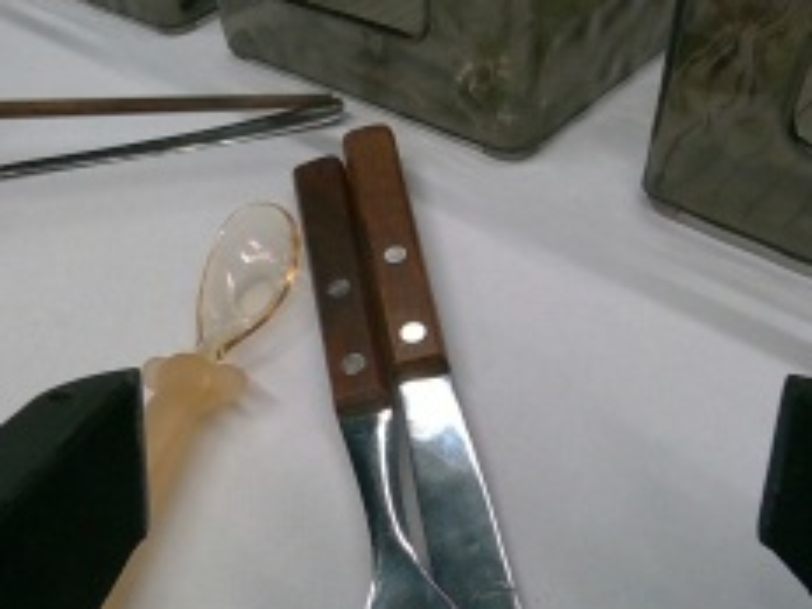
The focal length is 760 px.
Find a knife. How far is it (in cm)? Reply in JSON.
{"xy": [467, 568], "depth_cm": 14.5}
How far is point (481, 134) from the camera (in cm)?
23.8
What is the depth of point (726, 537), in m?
0.144
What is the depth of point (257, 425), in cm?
17.6
